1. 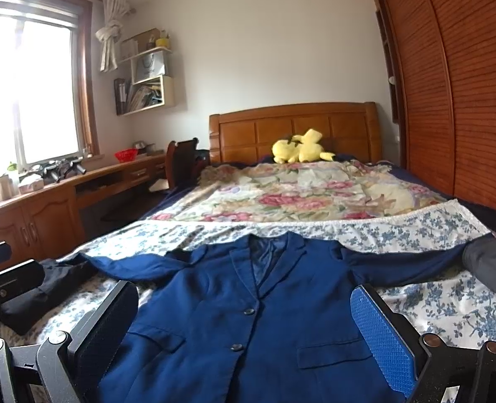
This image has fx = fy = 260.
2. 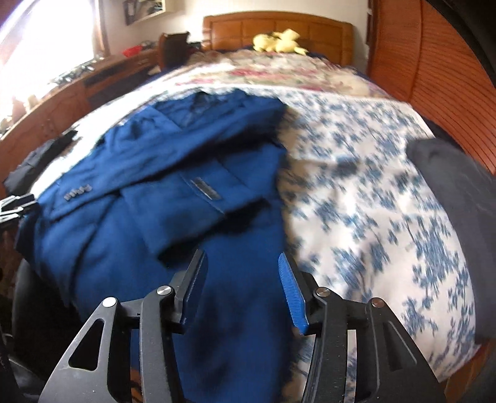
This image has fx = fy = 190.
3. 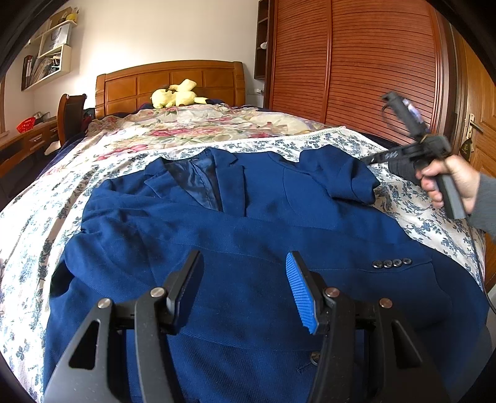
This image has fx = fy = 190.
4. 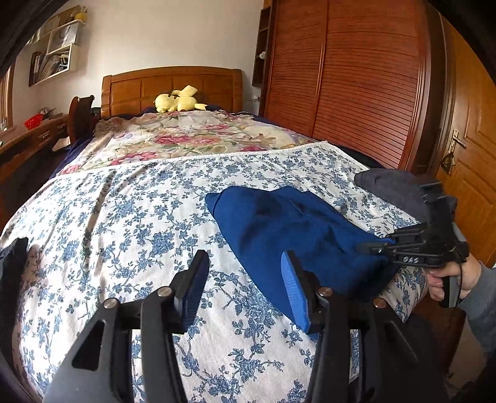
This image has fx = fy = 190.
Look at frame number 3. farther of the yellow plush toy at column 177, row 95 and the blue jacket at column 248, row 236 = The yellow plush toy
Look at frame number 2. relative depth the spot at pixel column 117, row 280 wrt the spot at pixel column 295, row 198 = -0.08 m
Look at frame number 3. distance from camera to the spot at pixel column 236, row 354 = 0.10 m
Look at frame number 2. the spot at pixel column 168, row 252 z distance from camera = 0.17 m
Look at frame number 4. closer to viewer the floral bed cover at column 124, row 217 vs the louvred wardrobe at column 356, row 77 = The floral bed cover
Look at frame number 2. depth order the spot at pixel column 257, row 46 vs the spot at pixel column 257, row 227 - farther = The spot at pixel column 257, row 46
